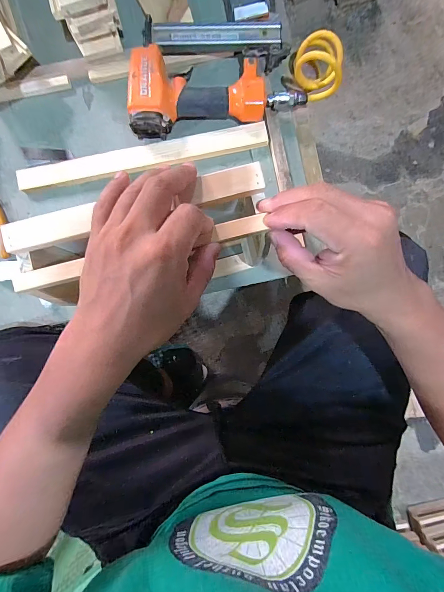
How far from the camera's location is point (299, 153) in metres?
0.47

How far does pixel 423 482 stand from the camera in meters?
0.88

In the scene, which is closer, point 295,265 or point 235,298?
point 295,265

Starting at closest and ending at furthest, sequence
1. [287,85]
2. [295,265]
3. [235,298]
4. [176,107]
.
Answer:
[295,265]
[176,107]
[287,85]
[235,298]

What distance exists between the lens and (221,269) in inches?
17.53

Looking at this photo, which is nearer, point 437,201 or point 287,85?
point 287,85

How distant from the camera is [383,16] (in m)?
0.99

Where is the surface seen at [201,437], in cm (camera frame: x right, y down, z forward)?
(-3.0, 20.7, 43.0)

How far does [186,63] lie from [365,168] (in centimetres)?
72.2

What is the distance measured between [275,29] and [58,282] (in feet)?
1.56

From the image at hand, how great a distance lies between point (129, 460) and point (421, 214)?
1053 millimetres

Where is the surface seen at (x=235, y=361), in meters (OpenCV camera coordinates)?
(0.043, 0.202, 0.915)

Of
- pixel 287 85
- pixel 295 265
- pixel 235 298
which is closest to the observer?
pixel 295 265

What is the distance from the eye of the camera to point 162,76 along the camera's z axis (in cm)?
41.6

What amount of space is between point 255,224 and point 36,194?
1.283ft

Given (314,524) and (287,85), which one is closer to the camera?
(314,524)

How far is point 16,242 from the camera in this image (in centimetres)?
25.4

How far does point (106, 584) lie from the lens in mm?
256

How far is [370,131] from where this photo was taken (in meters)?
0.96

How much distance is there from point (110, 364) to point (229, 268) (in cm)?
27.0

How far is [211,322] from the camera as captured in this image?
3.052 feet

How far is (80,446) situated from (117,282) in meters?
0.14

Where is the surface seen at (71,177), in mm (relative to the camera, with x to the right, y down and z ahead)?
(-232, -183, 453)
